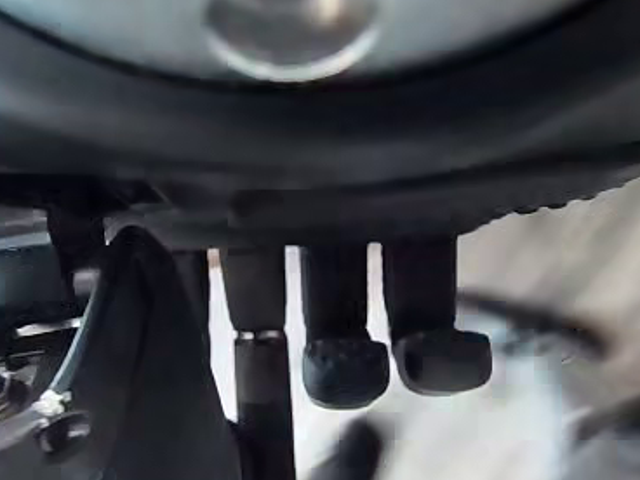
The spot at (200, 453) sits 0.067 m from the camera.
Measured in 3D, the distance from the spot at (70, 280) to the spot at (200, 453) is 0.029 m.
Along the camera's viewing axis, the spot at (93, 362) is 0.052 m out.
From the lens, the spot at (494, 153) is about 0.064 m away.
